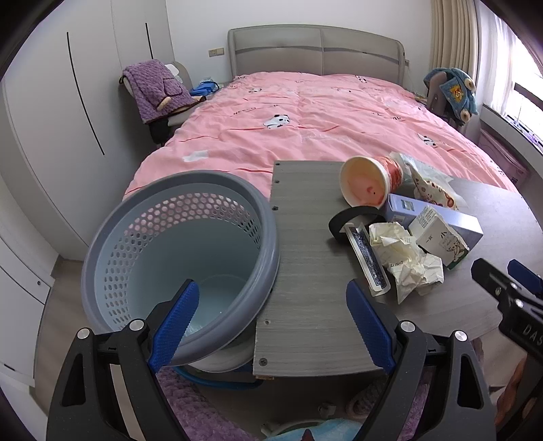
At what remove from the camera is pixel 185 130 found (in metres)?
0.72

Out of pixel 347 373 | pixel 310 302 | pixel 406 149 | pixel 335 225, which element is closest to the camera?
pixel 347 373

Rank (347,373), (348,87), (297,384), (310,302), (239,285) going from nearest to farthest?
1. (347,373)
2. (310,302)
3. (239,285)
4. (297,384)
5. (348,87)

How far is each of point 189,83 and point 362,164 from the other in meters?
2.06

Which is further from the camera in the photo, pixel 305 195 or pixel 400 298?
pixel 305 195

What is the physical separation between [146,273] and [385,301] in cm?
36.2

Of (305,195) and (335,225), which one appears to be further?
(305,195)

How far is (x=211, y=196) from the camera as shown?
310 mm

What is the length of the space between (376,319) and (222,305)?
373 mm

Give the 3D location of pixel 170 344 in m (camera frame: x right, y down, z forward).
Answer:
(-0.044, 0.049, 0.073)

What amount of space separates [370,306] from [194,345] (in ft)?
0.43

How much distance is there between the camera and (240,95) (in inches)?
41.31

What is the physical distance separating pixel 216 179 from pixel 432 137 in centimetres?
81.9

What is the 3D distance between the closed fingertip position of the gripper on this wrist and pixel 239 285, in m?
0.32

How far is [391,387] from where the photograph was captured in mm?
42

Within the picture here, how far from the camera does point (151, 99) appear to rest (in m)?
0.96

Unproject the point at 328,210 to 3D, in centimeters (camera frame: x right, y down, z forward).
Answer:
(7.1, -2.7, 26.2)

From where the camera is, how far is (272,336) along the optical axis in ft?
0.55

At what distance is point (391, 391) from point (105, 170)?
1548 millimetres

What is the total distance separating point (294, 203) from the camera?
0.27 m

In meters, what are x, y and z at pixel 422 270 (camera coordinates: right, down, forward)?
(0.132, 0.034, 0.149)

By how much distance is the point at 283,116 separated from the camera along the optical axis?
0.65 metres

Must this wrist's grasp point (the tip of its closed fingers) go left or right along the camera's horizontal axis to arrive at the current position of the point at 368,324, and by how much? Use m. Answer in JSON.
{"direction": "right", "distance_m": 0.044}

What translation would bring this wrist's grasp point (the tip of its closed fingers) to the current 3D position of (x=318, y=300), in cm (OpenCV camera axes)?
(4.3, 3.1, 5.8)

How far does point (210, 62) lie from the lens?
1677 millimetres

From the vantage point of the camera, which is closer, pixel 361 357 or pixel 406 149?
pixel 361 357

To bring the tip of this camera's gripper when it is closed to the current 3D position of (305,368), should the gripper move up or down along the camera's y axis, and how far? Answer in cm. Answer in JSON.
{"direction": "down", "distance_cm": 8.1}
